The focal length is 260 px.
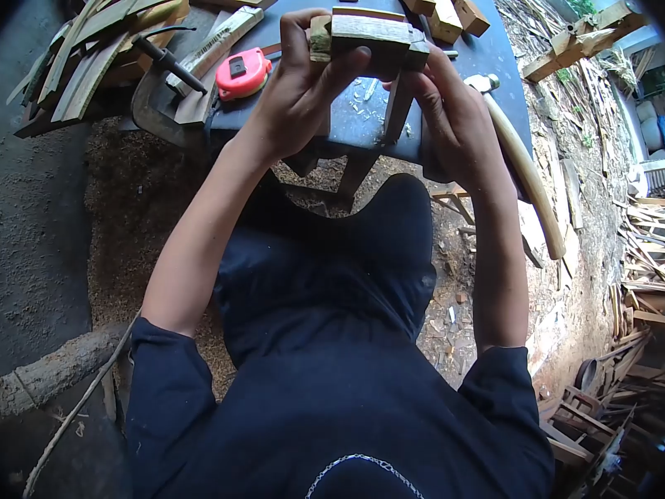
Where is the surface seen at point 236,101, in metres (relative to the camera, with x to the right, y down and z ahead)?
(-0.121, -0.186, 0.267)

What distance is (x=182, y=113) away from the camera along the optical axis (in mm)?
251

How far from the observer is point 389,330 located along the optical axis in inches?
16.11

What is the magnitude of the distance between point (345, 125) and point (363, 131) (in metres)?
0.023

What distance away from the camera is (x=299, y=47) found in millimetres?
142

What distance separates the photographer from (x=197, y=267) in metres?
0.220

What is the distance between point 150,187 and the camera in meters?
0.827

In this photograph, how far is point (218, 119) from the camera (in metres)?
0.266

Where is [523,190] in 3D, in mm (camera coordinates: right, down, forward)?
(270, -84, 282)

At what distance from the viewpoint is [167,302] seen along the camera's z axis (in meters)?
0.209

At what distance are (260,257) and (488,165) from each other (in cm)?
35.7

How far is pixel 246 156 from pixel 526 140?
398 millimetres

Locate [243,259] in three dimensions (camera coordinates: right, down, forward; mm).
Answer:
(-149, 17, 409)

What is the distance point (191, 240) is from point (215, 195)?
4.7 cm

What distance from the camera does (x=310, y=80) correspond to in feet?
0.526

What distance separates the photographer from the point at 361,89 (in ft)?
0.906

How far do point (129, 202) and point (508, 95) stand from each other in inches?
48.87

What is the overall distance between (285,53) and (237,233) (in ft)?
1.072
